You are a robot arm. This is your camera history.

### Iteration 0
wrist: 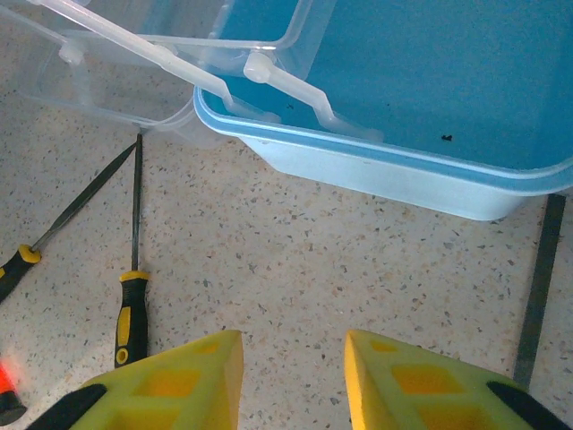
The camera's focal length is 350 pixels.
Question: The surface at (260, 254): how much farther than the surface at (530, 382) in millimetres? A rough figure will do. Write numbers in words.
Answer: Fifty-eight millimetres.

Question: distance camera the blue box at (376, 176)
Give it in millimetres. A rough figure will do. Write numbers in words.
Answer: One hundred forty-nine millimetres.


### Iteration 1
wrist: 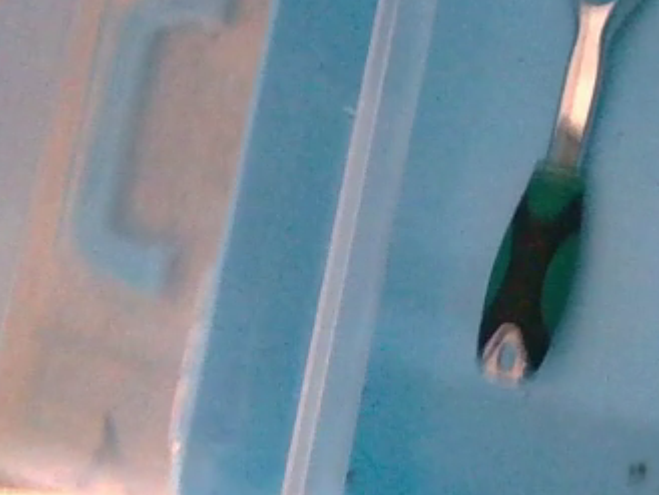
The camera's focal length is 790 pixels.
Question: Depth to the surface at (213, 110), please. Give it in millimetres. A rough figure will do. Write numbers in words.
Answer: Three hundred thirty millimetres.

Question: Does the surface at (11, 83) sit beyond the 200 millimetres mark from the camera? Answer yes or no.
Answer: Yes.

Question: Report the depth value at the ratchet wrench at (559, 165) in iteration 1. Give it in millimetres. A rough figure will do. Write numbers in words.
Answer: Two hundred thirty-five millimetres.

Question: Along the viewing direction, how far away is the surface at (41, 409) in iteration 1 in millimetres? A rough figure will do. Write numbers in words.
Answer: Three hundred fifty-eight millimetres.


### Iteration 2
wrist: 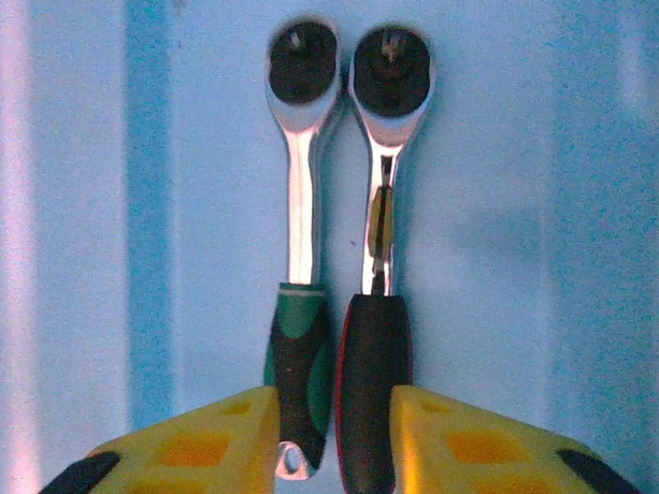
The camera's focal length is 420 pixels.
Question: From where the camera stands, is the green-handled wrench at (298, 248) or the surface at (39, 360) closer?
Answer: The green-handled wrench at (298, 248).

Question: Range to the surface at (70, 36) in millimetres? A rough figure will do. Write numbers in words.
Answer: One hundred eighty-seven millimetres.

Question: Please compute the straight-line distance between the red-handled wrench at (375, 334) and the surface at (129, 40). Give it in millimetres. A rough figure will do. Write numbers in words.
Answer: One hundred fifty-seven millimetres.

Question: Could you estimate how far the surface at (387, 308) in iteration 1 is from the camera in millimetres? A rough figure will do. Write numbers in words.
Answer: Two hundred sixty-six millimetres.


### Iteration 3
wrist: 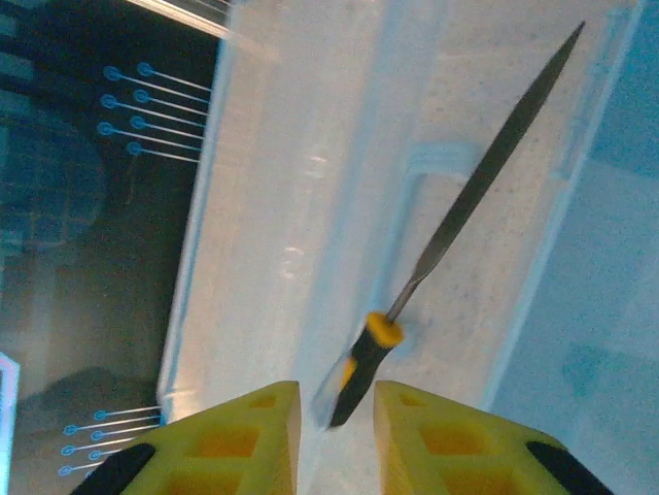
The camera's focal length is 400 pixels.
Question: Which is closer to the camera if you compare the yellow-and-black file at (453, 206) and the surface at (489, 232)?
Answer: The yellow-and-black file at (453, 206).

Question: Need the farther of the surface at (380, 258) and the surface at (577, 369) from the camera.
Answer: The surface at (380, 258).

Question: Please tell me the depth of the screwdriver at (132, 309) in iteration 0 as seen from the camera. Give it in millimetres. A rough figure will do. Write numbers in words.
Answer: Two hundred ten millimetres.

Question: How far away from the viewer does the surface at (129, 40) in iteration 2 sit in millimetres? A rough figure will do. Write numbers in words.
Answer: One hundred seventy-six millimetres.

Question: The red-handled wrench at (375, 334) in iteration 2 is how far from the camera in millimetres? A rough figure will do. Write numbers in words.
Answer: One hundred twenty-seven millimetres.

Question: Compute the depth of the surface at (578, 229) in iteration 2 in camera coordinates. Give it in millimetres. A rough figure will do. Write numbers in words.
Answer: One hundred twenty-four millimetres.

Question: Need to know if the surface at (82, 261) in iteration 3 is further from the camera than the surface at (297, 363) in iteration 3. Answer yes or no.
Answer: Yes.

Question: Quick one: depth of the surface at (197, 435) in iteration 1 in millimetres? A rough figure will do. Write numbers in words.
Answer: Two hundred four millimetres.

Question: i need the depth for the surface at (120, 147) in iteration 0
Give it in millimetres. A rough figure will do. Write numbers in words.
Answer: Two hundred sixty-eight millimetres.

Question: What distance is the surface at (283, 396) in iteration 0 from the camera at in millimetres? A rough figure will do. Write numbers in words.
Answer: One hundred eighty millimetres.

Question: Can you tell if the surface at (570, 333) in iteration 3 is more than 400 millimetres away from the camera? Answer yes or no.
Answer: No.

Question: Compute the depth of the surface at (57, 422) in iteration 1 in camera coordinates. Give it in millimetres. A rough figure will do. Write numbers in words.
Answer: Three hundred fifty-one millimetres.

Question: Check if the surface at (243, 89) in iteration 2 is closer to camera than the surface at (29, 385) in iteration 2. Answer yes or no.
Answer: Yes.

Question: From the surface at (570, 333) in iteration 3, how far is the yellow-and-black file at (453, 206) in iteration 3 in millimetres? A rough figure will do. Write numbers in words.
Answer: Ninety millimetres.

